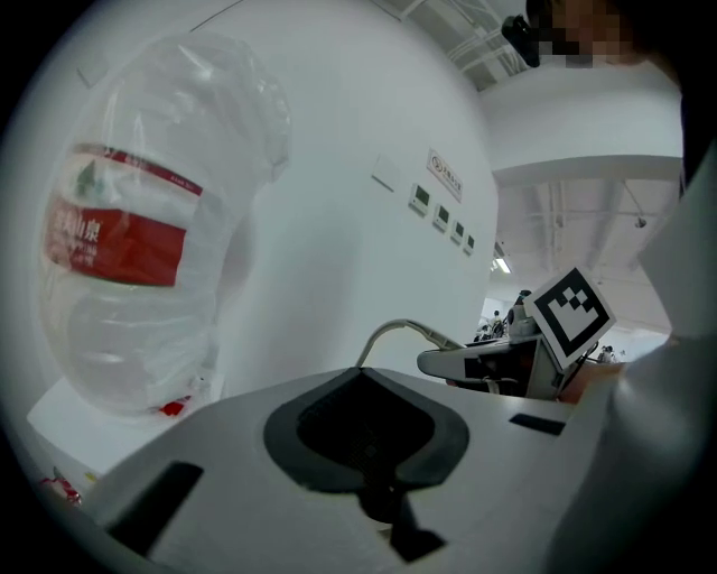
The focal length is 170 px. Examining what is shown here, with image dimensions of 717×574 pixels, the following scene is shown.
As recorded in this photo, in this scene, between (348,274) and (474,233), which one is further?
(474,233)

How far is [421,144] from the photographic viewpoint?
1.730 feet

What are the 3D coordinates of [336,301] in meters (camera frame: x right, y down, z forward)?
(-0.055, 0.035, 0.437)

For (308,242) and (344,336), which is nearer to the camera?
(308,242)

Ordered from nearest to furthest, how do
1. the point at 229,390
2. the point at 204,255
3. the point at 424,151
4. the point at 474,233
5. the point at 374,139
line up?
the point at 204,255 < the point at 229,390 < the point at 374,139 < the point at 424,151 < the point at 474,233

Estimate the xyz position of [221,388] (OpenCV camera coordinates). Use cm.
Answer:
(-27.4, 20.3, 25.4)

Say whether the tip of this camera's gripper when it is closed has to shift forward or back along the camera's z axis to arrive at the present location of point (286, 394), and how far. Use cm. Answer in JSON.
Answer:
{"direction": "back", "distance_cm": 3.9}

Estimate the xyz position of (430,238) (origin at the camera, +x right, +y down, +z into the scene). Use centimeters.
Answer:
(27.5, -18.6, 59.6)

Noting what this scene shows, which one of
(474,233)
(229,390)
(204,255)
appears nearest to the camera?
(204,255)

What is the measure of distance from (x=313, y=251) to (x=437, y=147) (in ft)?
2.378

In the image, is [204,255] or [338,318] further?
[338,318]

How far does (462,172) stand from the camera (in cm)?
68.7

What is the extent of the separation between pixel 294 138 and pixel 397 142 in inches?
13.88

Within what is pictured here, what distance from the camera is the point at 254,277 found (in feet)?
1.087

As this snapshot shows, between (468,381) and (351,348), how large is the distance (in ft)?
1.216

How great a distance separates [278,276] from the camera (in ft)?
1.172

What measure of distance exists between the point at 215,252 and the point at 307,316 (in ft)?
0.851

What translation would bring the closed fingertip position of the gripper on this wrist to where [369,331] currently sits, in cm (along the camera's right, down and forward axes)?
(2.6, 8.0, 39.2)

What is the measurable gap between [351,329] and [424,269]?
13.47 inches

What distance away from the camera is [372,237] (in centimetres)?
46.7

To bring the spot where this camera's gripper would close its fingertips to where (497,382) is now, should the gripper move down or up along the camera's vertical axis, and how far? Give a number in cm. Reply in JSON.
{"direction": "down", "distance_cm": 3.9}

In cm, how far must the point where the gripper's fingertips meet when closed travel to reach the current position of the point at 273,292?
31.7

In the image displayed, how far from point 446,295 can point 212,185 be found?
0.792 metres

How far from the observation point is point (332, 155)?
14.74 inches

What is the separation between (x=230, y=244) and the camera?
11.69 inches

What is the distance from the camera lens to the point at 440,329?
704 millimetres

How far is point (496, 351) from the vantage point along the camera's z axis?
119mm
